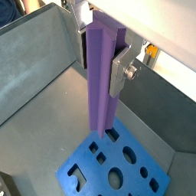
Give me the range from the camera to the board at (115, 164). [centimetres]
34.4 cm
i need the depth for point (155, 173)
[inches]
13.2 in
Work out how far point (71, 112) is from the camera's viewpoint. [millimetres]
472 mm
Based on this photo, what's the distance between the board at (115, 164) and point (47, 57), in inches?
16.9 in
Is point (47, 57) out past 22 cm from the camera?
yes
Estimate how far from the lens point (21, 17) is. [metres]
0.467 m
